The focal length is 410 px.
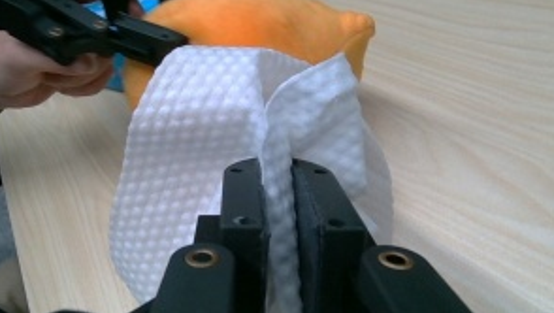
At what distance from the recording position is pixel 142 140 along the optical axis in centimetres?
11.5

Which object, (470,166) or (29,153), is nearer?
(470,166)

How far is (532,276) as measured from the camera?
0.183 m

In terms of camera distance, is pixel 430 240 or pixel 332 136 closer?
pixel 332 136

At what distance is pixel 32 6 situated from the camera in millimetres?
203

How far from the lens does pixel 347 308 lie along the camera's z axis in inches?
2.97

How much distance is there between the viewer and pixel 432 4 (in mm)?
360

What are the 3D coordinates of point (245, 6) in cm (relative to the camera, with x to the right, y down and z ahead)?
(-1.6, -7.4, 20.3)

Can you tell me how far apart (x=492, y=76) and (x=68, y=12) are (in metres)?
0.257

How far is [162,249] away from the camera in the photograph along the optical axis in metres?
0.123

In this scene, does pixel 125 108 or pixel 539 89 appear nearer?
pixel 539 89

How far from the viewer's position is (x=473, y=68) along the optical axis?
0.288 m

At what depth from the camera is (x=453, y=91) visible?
27.7cm

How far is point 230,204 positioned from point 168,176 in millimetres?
45

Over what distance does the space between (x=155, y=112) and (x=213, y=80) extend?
0.019 metres

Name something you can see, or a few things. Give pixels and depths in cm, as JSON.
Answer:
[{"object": "toy", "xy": [259, 16], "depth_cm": 20.1}]

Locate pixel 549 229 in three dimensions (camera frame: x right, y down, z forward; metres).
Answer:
(0.121, 0.033, 0.196)
